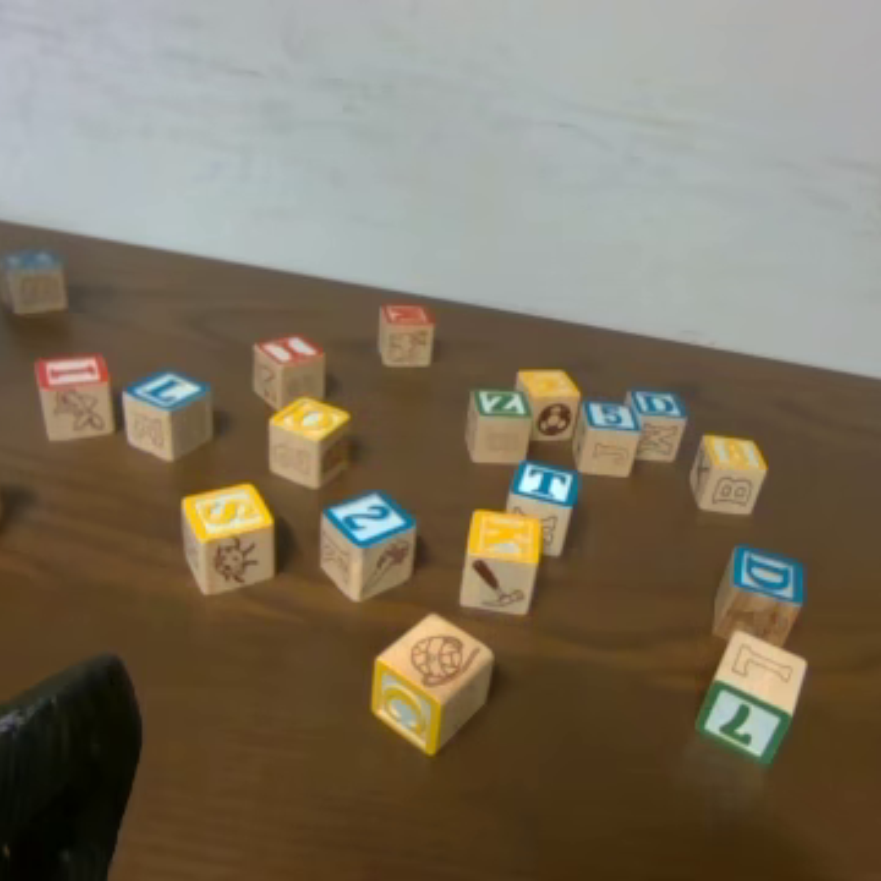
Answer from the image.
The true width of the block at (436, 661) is 0.04 metres.
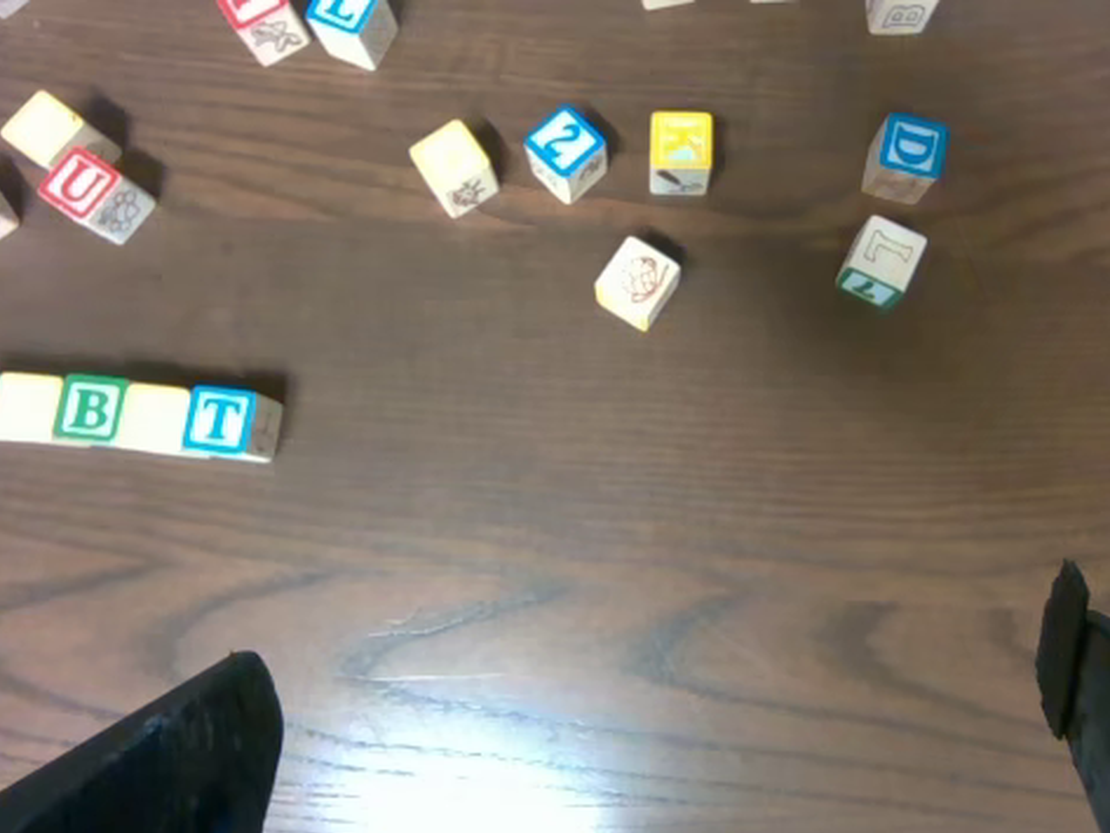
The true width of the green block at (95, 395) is 0.03 metres.
